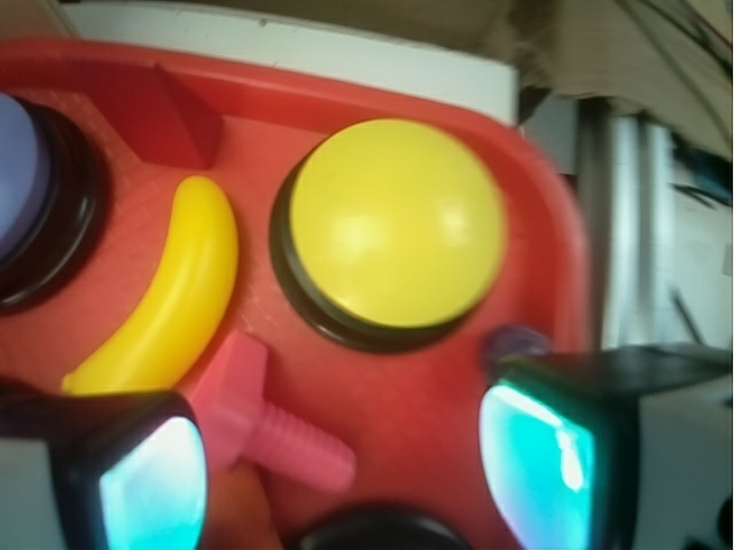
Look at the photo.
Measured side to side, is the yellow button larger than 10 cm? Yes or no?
no
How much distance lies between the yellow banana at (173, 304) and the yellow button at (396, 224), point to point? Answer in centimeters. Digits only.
7.5
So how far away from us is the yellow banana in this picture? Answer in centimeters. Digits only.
12.0
